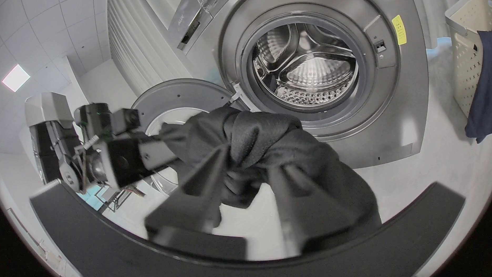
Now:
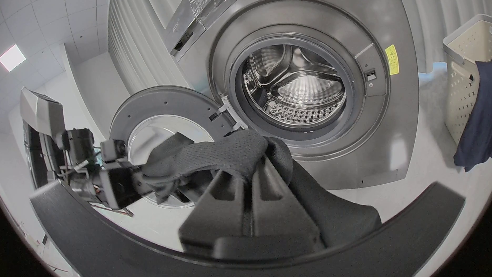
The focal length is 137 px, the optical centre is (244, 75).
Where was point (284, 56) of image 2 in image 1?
[290, 40]
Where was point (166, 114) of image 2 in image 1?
[180, 107]
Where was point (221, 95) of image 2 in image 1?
[233, 83]
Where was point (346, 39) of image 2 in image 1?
[353, 13]
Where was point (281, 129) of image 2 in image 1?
[295, 111]
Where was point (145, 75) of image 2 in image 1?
[151, 77]
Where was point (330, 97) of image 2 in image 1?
[339, 77]
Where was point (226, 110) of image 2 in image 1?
[239, 98]
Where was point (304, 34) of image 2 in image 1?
[312, 11]
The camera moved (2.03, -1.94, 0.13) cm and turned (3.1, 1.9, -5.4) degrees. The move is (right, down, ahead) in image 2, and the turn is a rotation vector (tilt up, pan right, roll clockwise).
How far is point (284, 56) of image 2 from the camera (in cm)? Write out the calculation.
Match in image 1: (290, 40)
Lens distortion: small
Without the rotation = (290, 40) rotated by (-3.1, -1.9, 5.4) degrees = (287, 52)
Parallax in y = 52 - 56 = -4 px, too small to triangulate
Depth by eye ≈ 57.2 cm
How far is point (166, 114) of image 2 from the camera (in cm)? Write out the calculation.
Match in image 1: (180, 107)
Lens distortion: too large to triangulate
Depth by eye ≈ 36.3 cm
